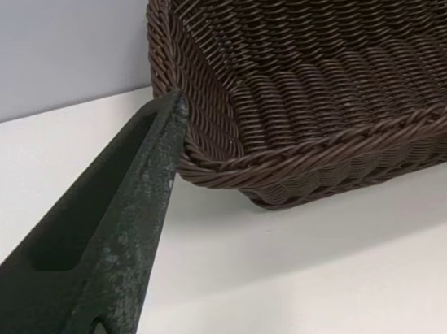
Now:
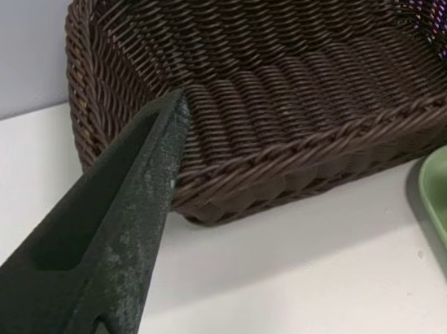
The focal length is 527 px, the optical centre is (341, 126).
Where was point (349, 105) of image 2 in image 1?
[408, 99]
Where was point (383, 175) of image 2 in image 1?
[442, 167]
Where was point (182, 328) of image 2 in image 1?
[247, 304]
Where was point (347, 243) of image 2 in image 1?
[406, 231]
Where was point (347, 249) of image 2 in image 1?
[406, 237]
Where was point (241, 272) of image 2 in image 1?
[303, 254]
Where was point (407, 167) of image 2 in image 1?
out of view
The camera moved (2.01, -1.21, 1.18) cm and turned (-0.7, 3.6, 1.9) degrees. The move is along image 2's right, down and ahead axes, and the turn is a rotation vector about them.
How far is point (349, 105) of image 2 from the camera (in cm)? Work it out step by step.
Same point in image 1: (408, 99)
Lens distortion: small
With the camera's turn undone = (408, 99) rotated by (0.7, -3.6, -1.9) degrees = (374, 91)
Shift in x = 374 - 349 = 25 px
Pixels from centre = 374 - 341 = 33 px
Depth = (focal length · move right - pixels from centre · move ahead) / shift = (527 · 2.01 - 33 · 1.18) / 25 = (1059.27 - 38.94) / 25 = 1020.33 / 25 = 40.8 cm
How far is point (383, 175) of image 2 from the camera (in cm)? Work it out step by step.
Same point in image 1: (442, 167)
Lens distortion: small
With the camera's turn undone = (442, 167) rotated by (0.7, -3.6, -1.9) degrees = (409, 157)
Shift in x = 409 - 383 = 26 px
Pixels from centre = 409 - 341 = 68 px
Depth = (focal length · move right - pixels from centre · move ahead) / shift = (527 · 2.01 - 68 · 1.18) / 26 = (1059.27 - 80.24) / 26 = 979.03 / 26 = 37.7 cm
